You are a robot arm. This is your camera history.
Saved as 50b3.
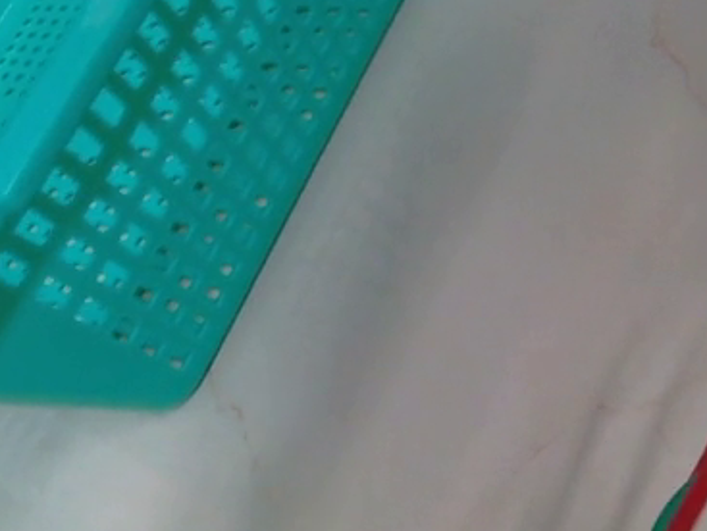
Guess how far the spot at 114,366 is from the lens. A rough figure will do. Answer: The spot at 114,366 appears at a camera distance of 203 millimeters.
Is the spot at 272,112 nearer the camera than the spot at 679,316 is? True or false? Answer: False
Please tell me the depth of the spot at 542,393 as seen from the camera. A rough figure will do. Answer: By my estimate, the spot at 542,393 is 181 millimeters from the camera.
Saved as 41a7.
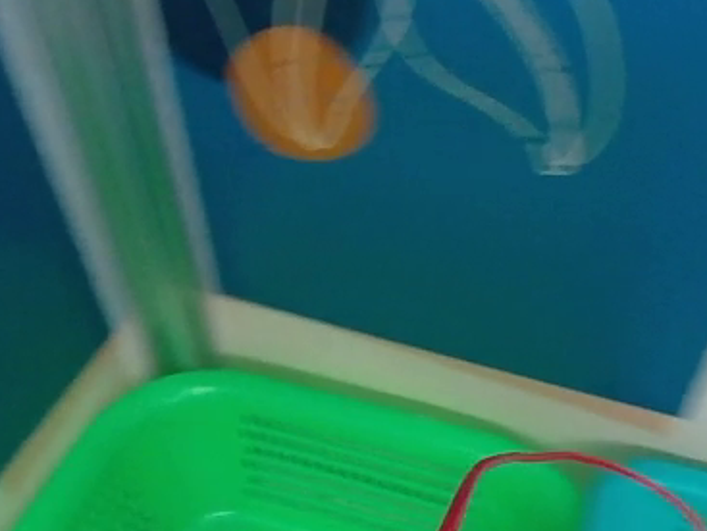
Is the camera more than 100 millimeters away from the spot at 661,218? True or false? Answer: True
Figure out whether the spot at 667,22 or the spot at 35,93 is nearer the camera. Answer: Between the spot at 35,93 and the spot at 667,22, the one more in the foreground is the spot at 667,22.
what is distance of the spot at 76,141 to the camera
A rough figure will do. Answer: The photo places the spot at 76,141 at a depth of 331 millimeters.
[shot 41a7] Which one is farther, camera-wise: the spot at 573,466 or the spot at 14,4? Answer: Between the spot at 573,466 and the spot at 14,4, the more distant from the lens is the spot at 573,466.
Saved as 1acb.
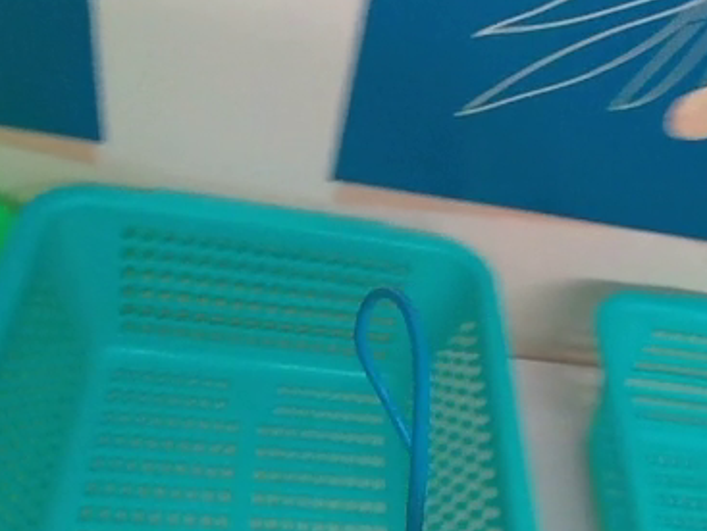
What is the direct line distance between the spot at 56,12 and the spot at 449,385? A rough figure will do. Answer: The direct distance between the spot at 56,12 and the spot at 449,385 works out to 277 millimeters.
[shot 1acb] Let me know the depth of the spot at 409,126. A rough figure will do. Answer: In camera coordinates, the spot at 409,126 has a depth of 410 millimeters.
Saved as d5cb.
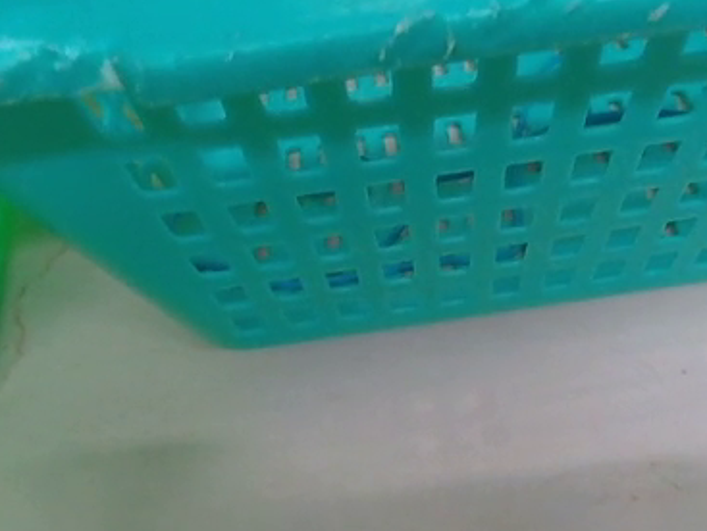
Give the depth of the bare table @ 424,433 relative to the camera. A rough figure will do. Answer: The photo places the bare table @ 424,433 at a depth of 157 millimeters.
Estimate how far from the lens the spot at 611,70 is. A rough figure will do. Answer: The distance between the lens and the spot at 611,70 is 93 millimeters.
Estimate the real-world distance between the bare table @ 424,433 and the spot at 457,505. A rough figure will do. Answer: The direct distance between the bare table @ 424,433 and the spot at 457,505 works out to 17 millimeters.
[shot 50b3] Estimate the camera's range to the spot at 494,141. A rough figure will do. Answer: The spot at 494,141 lies at roughly 225 millimeters from the camera.
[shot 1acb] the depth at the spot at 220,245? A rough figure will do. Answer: The spot at 220,245 has a depth from the camera of 440 millimeters.
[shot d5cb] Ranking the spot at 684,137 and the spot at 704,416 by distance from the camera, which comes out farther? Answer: Of the spot at 684,137 and the spot at 704,416, the one sitting further away is the spot at 704,416.
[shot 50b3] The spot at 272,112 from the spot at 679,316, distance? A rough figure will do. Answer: A straight line from the spot at 272,112 to the spot at 679,316 would be 126 millimeters long.
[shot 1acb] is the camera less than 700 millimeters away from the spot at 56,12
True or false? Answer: True
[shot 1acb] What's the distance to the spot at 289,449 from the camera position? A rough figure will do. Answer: The camera sees the spot at 289,449 at a depth of 451 millimeters.
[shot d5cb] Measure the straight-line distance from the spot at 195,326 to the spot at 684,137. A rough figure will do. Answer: In the real scene, the spot at 195,326 and the spot at 684,137 are separated by 100 millimeters, point to point.
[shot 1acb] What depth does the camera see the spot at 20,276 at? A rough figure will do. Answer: The depth of the spot at 20,276 is 379 millimeters.
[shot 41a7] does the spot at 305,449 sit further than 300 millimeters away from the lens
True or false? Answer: True
